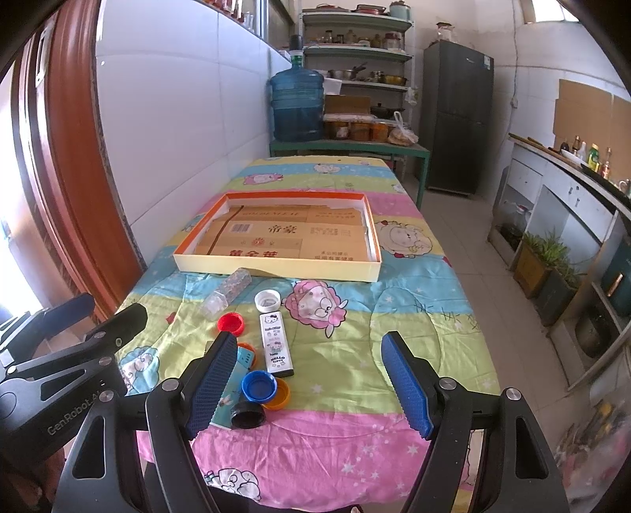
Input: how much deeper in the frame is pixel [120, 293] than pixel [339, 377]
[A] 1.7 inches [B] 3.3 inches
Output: [B] 3.3 inches
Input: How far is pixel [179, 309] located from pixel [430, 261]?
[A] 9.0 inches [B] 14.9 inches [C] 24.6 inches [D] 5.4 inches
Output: [B] 14.9 inches
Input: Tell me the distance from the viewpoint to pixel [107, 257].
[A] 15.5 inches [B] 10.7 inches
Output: [B] 10.7 inches
